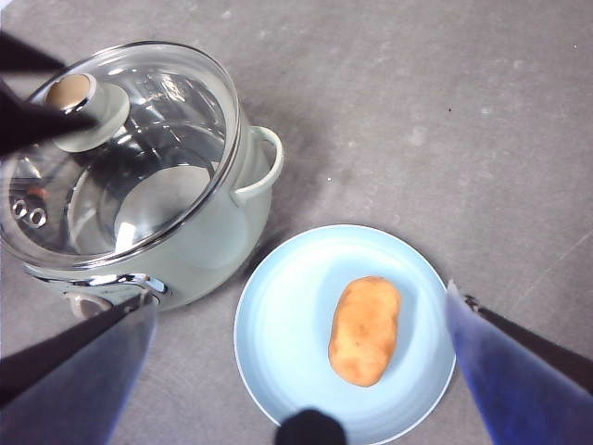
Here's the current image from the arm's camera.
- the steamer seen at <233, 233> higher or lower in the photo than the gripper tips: higher
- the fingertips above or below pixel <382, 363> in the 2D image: above
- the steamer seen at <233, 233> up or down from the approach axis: down
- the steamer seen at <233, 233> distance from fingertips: 9.9 inches
